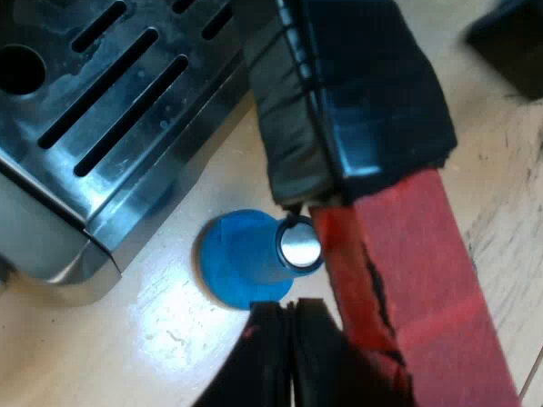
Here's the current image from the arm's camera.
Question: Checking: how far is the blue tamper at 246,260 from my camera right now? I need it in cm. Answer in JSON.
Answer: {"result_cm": 24.6}

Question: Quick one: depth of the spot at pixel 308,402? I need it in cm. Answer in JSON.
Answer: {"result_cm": 8.5}

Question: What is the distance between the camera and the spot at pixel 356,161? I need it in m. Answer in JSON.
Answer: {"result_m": 0.085}

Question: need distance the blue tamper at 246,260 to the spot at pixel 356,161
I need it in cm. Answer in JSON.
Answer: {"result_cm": 16.6}

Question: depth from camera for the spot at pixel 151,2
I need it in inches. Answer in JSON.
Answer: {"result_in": 8.9}

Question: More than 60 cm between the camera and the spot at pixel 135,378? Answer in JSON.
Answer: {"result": false}

